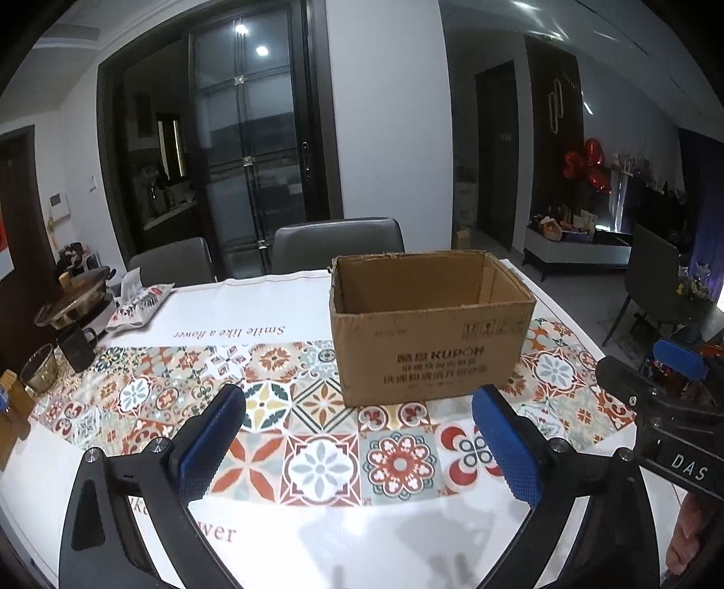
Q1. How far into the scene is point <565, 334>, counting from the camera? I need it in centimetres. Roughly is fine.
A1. 43

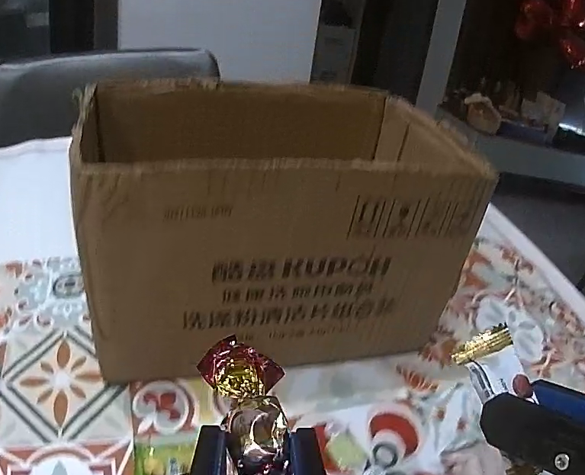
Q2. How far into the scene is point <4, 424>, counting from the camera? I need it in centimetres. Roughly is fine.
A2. 23

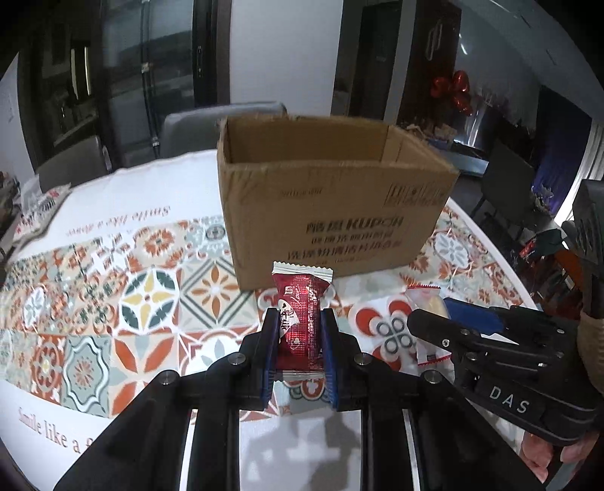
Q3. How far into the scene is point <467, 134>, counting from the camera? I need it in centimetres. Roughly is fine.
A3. 228

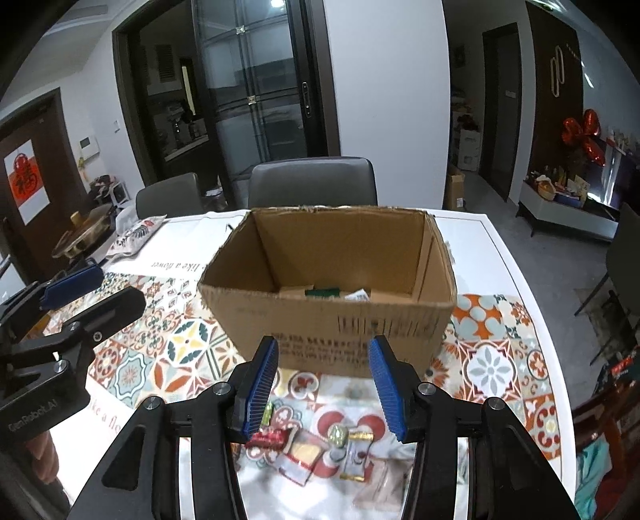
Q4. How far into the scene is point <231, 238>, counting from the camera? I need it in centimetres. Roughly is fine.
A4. 27

